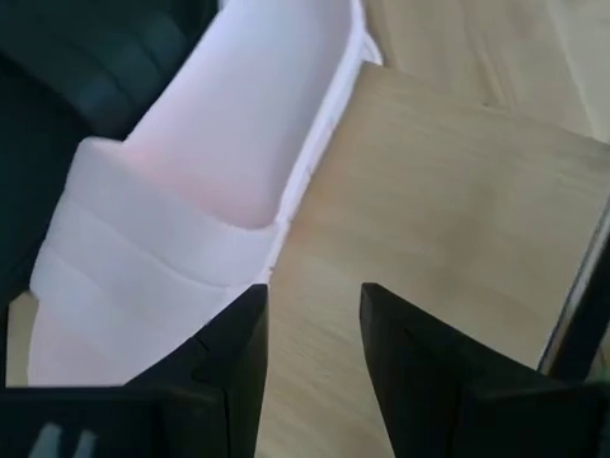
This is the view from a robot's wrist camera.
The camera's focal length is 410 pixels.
[INFO] pixel [244, 279] depth estimate: 153 mm.
[INFO] the shelf seen at [463, 218] camera distance: 197 mm.
[INFO] d(pixel [215, 355], pixel [305, 82]): 155 mm.
[INFO] pixel [305, 82] distance from lens: 192 mm.
